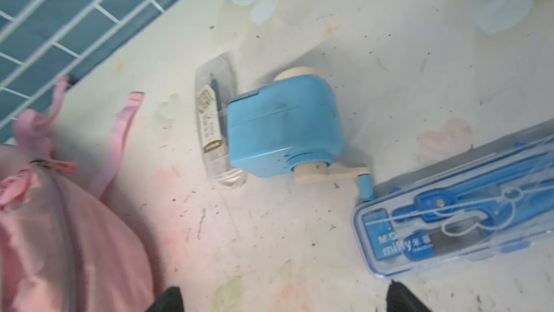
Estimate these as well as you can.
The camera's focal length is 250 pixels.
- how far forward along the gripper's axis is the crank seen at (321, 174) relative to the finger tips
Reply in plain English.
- That'd be 3.9in.
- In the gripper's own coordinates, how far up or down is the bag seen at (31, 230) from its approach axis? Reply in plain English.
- Move the gripper 2.7in down.
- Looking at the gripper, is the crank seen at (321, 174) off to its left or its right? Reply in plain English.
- Pretty sure it's right.
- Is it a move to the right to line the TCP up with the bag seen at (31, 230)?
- No.
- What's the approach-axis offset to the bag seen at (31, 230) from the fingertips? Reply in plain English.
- The bag seen at (31, 230) is 4.3in ahead.
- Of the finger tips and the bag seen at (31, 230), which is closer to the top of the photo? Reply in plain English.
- The bag seen at (31, 230) is nearer the top of the photo than the finger tips.
